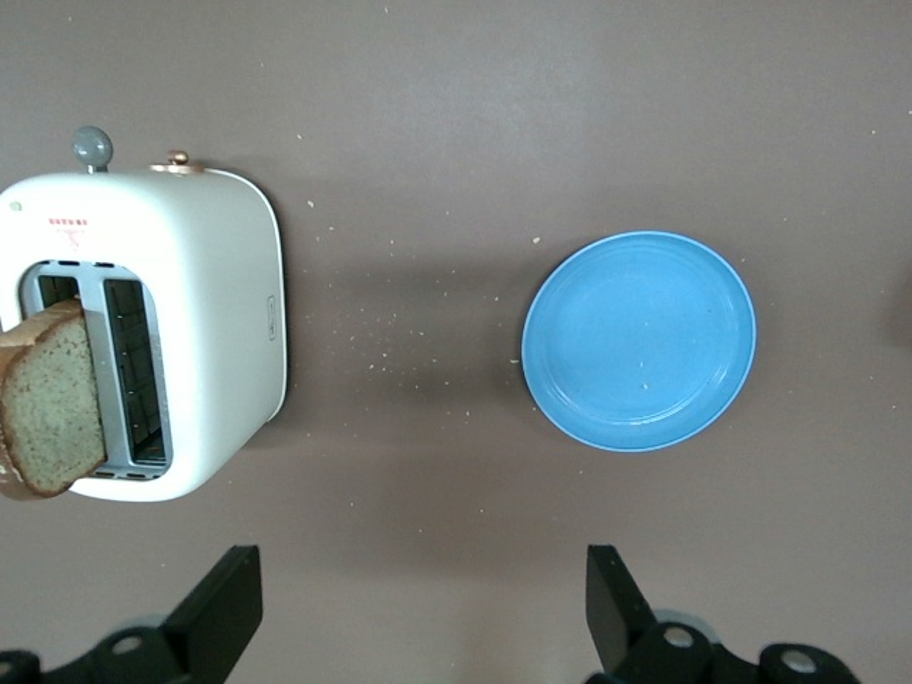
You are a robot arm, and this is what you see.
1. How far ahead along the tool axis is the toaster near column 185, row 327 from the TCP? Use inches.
7.3 in
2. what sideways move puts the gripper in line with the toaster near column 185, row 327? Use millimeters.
left by 162 mm
